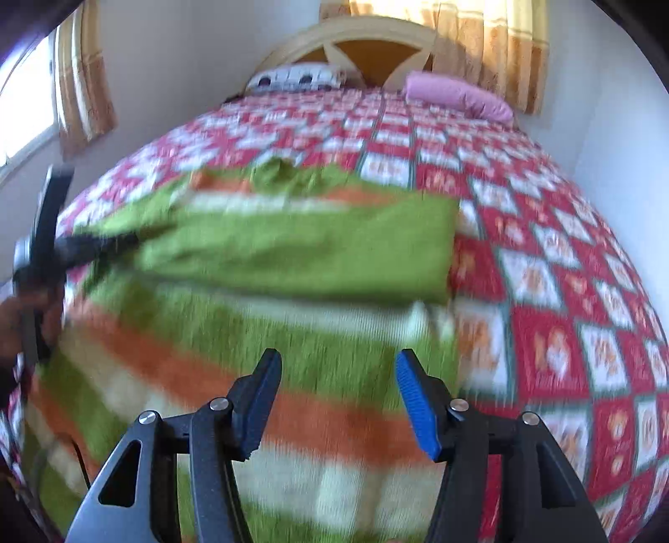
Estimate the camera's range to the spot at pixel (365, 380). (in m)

Its depth is about 0.144m.

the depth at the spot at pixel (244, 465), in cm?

I'd say 11.2cm.

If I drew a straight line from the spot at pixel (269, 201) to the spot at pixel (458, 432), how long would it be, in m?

Somewhere around 0.301m.

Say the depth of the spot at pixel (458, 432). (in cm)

6.1cm or so.

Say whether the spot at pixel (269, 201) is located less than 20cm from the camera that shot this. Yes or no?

No.

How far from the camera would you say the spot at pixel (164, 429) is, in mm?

About 61mm.

